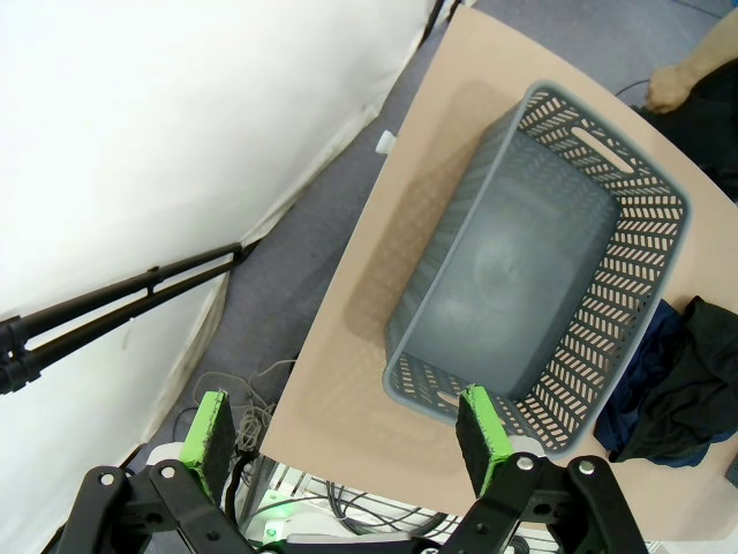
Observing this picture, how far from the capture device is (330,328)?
46.1 centimetres

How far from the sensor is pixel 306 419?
1.570 feet

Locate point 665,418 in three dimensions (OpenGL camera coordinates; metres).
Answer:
(0.430, -0.201, -0.473)

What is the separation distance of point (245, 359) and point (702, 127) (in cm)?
135.9

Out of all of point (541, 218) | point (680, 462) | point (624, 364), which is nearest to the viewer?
point (624, 364)

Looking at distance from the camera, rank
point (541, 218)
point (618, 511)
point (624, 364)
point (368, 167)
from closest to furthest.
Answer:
point (618, 511) → point (624, 364) → point (541, 218) → point (368, 167)

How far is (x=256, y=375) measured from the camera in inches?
51.16

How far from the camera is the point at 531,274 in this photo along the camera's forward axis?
46.1 cm

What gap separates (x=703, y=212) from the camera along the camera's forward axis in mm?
462

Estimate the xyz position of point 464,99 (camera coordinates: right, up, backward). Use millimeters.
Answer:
(105, 198, -426)

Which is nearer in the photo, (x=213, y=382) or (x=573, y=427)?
(x=573, y=427)

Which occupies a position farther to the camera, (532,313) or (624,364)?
(532,313)

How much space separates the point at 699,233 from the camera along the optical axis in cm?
46.7

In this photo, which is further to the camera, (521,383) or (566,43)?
(566,43)

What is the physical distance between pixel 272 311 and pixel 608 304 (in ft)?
3.363

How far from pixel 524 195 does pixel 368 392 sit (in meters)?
0.289

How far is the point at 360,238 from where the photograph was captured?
1.461 feet

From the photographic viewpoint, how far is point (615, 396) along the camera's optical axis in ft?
1.570

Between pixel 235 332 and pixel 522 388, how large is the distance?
100.1 cm

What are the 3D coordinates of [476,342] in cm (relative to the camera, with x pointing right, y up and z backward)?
(12.5, -7.3, -47.2)

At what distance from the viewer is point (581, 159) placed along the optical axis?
41.4 centimetres

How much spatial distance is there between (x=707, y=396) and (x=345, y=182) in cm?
105.9

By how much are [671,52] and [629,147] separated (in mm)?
1680
